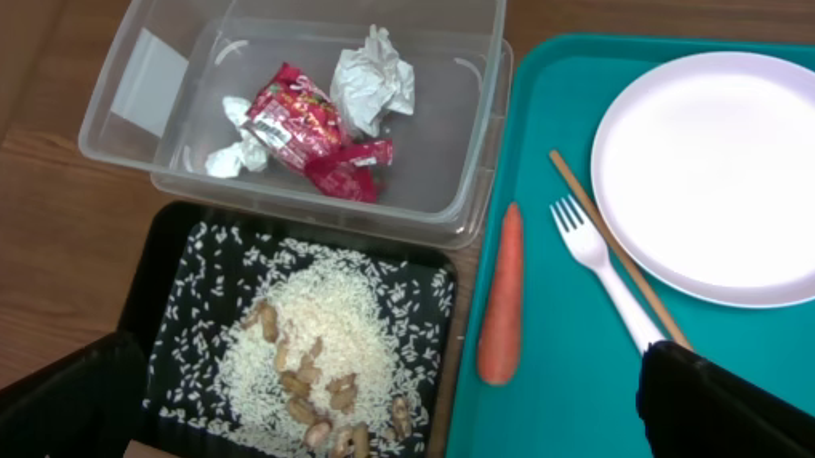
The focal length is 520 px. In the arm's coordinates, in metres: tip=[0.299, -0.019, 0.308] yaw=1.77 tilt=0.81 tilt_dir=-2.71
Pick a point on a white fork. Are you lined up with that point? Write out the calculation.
White fork: at (582, 239)
Where the gripper would land, going straight down: (485, 357)
Gap right in the picture ≈ 0.073 m
Gap up in the picture ≈ 0.083 m
Picture right, in the arm's axes = (cos(yaw), sin(yaw)) = (cos(1.77), sin(1.77)) = (-0.198, 0.980)
Picture up, in the arm's axes = (-sin(yaw), cos(yaw)) = (-0.980, -0.198)
Move = gap right · picture right + gap up · picture up = 0.073 · (-0.198, 0.980) + 0.083 · (-0.980, -0.198) = (-0.096, 0.055) m
Target = tip + move = (0.299, -0.019) + (-0.096, 0.055) = (0.203, 0.036) m
Distance to move = √((-0.096)² + 0.055²) = 0.111 m
Lined up (within 0.02 m)? 0.111 ≥ 0.02, so no
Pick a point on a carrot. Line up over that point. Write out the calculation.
Carrot: at (505, 311)
Where the gripper would land, going straight down: (485, 357)
Gap right in the picture ≈ 0.015 m
Gap up in the picture ≈ 0.032 m
Picture right, in the arm's axes = (cos(yaw), sin(yaw)) = (cos(1.77), sin(1.77)) = (-0.198, 0.980)
Picture up, in the arm's axes = (-sin(yaw), cos(yaw)) = (-0.980, -0.198)
Move = gap right · picture right + gap up · picture up = 0.015 · (-0.198, 0.980) + 0.032 · (-0.980, -0.198) = (-0.034, 0.008) m
Target = tip + move = (0.299, -0.019) + (-0.034, 0.008) = (0.265, -0.011) m
Distance to move = √((-0.034)² + 0.008²) = 0.035 m
Lined up to begin with (within 0.02 m)? 0.035 ≥ 0.02, so no
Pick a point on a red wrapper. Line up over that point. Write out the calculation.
Red wrapper: at (293, 122)
Where the gripper would land, going straight down: (485, 357)
Gap right in the picture ≈ -0.146 m
Gap up in the picture ≈ 0.180 m
Picture right, in the arm's axes = (cos(yaw), sin(yaw)) = (cos(1.77), sin(1.77)) = (-0.198, 0.980)
Picture up, in the arm's axes = (-sin(yaw), cos(yaw)) = (-0.980, -0.198)
Move = gap right · picture right + gap up · picture up = -0.146 · (-0.198, 0.980) + 0.180 · (-0.980, -0.198) = (-0.147, -0.179) m
Target = tip + move = (0.299, -0.019) + (-0.147, -0.179) = (0.152, -0.198) m
Distance to move = √((-0.147)² + (-0.179)²) = 0.232 m
Lined up to begin with (within 0.02 m)? 0.232 ≥ 0.02, so no
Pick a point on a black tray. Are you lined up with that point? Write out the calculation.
Black tray: at (162, 433)
Where the gripper would land, going straight down: (485, 357)
Gap right in the picture ≈ -0.267 m
Gap up in the picture ≈ -0.063 m
Picture right, in the arm's axes = (cos(yaw), sin(yaw)) = (cos(1.77), sin(1.77)) = (-0.198, 0.980)
Picture up, in the arm's axes = (-sin(yaw), cos(yaw)) = (-0.980, -0.198)
Move = gap right · picture right + gap up · picture up = -0.267 · (-0.198, 0.980) + (-0.063) · (-0.980, -0.198) = (0.115, -0.249) m
Target = tip + move = (0.299, -0.019) + (0.115, -0.249) = (0.414, -0.268) m
Distance to move = √(0.115² + (-0.249)²) = 0.274 m
Lined up (within 0.02 m)? 0.274 ≥ 0.02, so no
